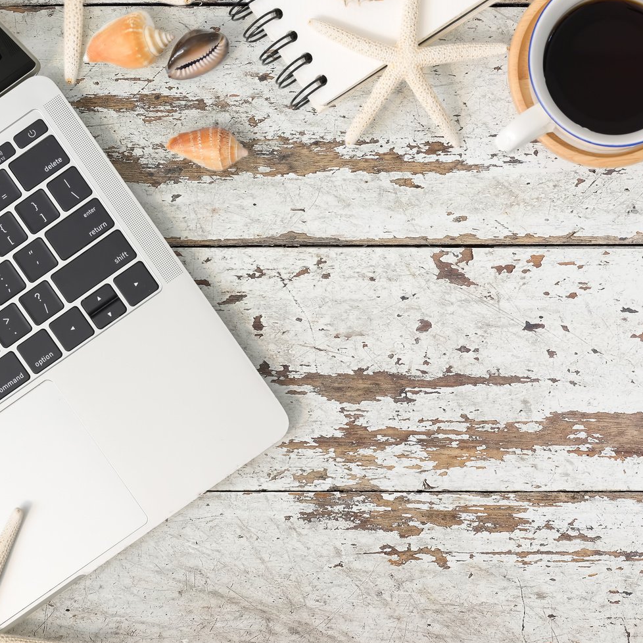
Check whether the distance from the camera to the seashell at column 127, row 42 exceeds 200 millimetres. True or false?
true
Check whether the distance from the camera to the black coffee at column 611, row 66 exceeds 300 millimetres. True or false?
true
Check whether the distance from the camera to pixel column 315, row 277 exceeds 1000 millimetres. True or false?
false
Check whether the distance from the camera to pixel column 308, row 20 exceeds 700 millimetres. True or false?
false
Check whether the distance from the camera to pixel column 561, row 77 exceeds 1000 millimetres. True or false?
false
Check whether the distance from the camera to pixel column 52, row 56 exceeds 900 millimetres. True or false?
false
